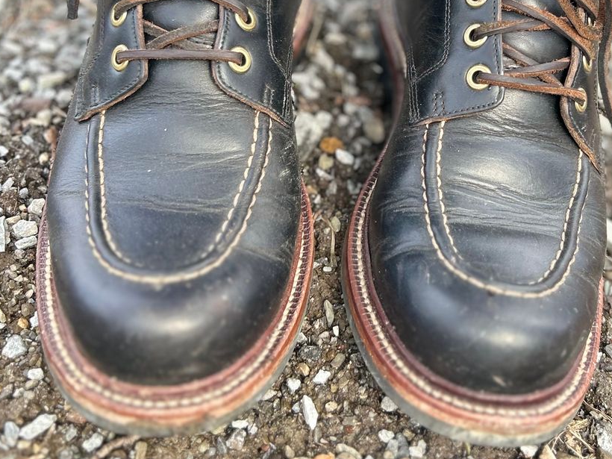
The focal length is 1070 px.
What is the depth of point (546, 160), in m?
0.499
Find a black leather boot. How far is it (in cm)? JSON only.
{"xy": [180, 103], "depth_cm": 48.2}
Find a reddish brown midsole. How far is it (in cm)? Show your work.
Location: (412, 372)
Edges: (383, 7), (513, 433)
Size in the image = √((513 - 383)² + (433 - 7)²) = 445 px
Physical size ≈ 18.9 cm
Depth = focal length × physical size / size in the image = 1070 × 18.9 / 445 = 45.4 cm
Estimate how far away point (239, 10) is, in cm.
50.6
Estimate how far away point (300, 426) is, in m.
0.477
